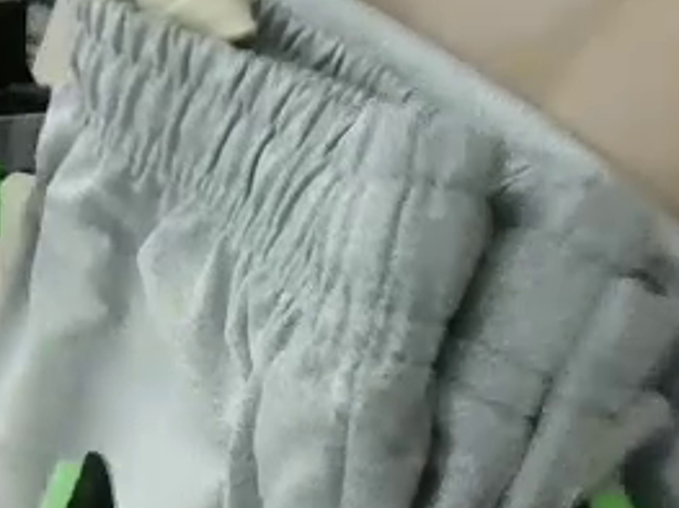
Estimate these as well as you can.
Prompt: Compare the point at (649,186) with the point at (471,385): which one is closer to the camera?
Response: the point at (471,385)

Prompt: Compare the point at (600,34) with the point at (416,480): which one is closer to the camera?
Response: the point at (416,480)

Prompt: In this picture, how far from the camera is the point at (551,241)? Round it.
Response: 13 centimeters

